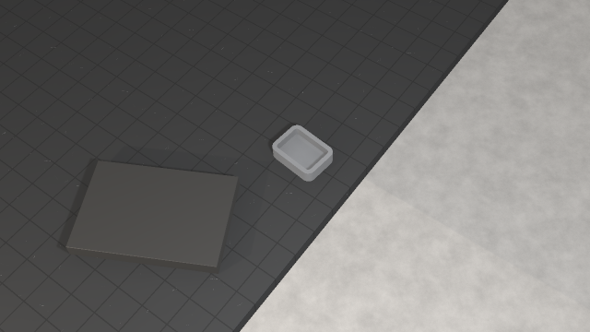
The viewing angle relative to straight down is 34 deg.
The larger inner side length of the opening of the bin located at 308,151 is 0.072 metres.
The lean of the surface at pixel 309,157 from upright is 90 deg.
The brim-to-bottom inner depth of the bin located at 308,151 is 0.015 metres.
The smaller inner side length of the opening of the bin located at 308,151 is 0.050 metres.
